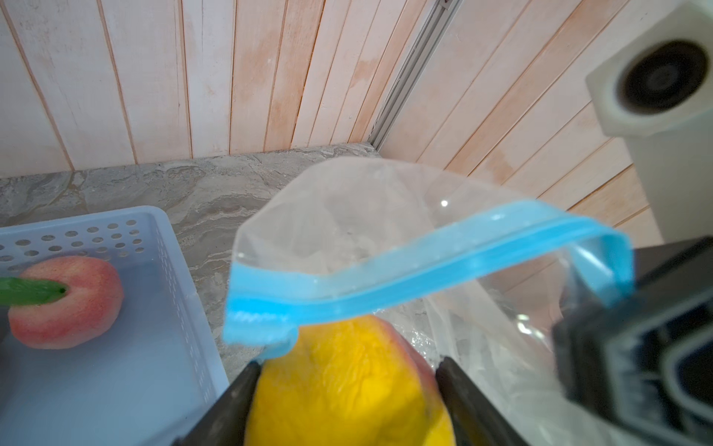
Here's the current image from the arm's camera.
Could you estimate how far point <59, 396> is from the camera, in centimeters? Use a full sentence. Point <59, 396> appears at a camera distance of 21.6 centimeters.
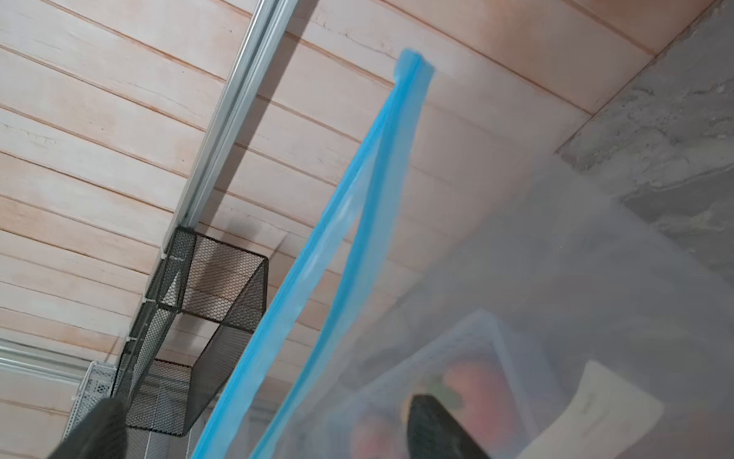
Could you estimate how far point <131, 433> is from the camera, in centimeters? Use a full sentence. Point <131, 433> appears at a camera distance of 69.1 centimeters.
